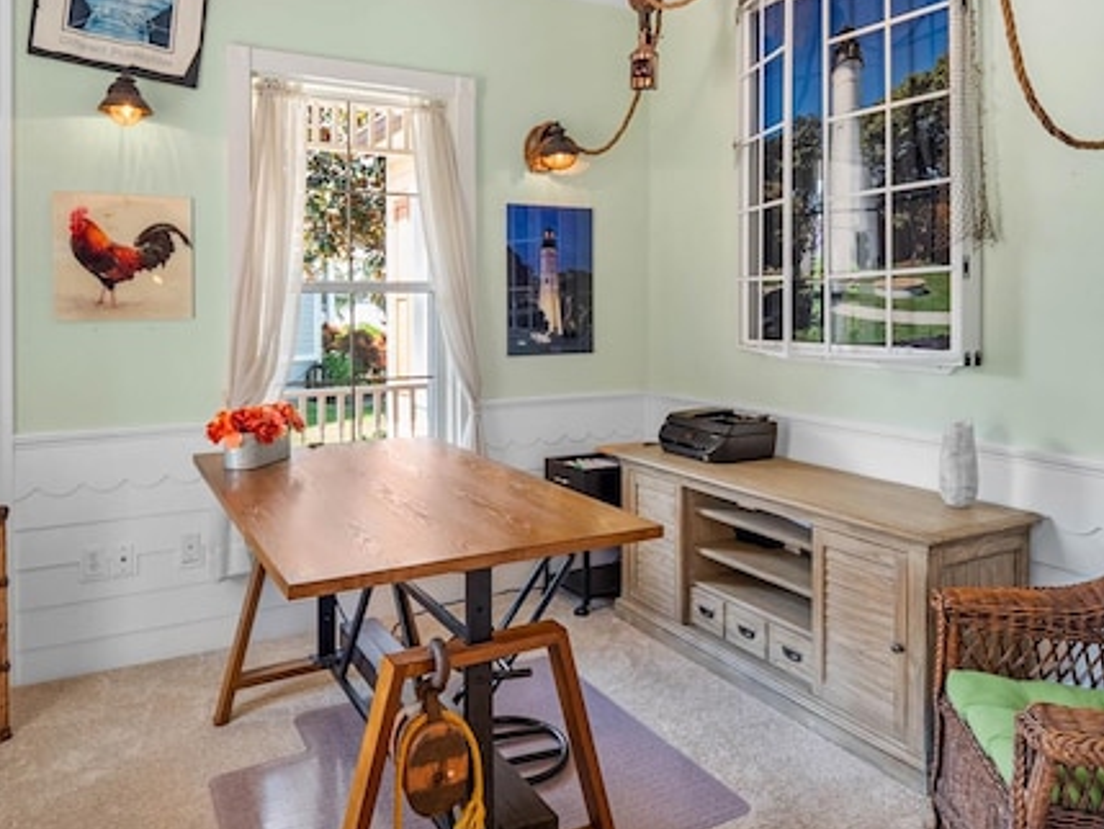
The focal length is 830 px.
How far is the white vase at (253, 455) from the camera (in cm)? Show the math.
Endpoints: (222, 456), (291, 448)
True size ≈ 22.9 cm
Size in pixels = √((291 - 222)² + (456 - 448)²) = 69 px
Distance = focal length · true size / size in pixels = 830 · 22.9 / 69 = 275.5 cm
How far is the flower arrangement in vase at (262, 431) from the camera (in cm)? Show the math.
Endpoints: (209, 427), (304, 427)
True size ≈ 31.5 cm
Size in pixels = 304 - 209 = 95 px
Distance = focal length · true size / size in pixels = 830 · 31.5 / 95 = 275.2 cm
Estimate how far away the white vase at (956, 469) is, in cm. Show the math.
Endpoints: (958, 420), (958, 507)
True size ≈ 28.9 cm
Size in pixels = 507 - 420 = 87 px
Distance = focal length · true size / size in pixels = 830 · 28.9 / 87 = 275.7 cm
